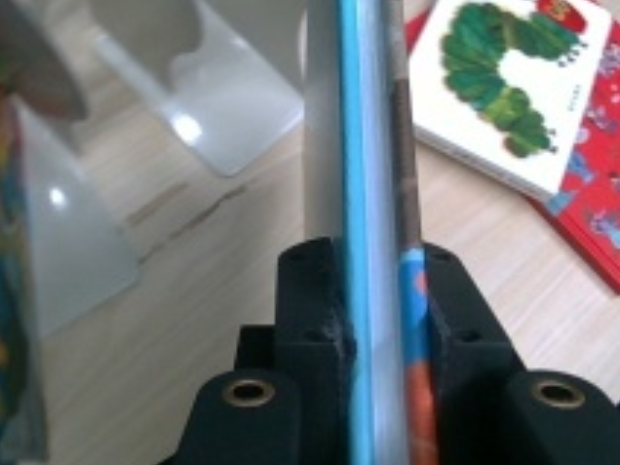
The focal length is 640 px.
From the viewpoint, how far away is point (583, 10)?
0.489m

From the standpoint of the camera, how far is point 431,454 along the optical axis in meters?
0.076

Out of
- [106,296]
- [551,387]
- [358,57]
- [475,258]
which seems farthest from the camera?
[475,258]

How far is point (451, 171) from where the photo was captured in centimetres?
44.6

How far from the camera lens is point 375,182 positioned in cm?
9.4

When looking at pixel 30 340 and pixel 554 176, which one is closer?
pixel 30 340

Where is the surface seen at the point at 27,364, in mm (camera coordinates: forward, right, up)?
(330, -148, -69)

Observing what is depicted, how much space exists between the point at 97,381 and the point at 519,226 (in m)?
0.291

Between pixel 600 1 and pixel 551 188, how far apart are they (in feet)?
0.688

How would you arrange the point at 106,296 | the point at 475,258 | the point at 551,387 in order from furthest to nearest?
the point at 475,258 > the point at 106,296 > the point at 551,387

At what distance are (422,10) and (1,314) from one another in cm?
36.8

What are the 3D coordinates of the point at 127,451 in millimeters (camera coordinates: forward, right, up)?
(347, -101, -121)

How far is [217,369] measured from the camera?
371 millimetres

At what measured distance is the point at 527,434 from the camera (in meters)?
0.065

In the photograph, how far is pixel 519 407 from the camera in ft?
0.227

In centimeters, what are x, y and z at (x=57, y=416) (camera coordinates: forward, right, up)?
(34.8, -14.0, -10.2)

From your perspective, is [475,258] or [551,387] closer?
[551,387]

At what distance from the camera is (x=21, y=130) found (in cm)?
39.9

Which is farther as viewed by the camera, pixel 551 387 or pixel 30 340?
pixel 30 340

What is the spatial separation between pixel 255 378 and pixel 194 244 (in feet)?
1.074

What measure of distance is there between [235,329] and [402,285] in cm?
30.5

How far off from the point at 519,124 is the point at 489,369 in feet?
1.277

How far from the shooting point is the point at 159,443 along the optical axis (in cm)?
35.2
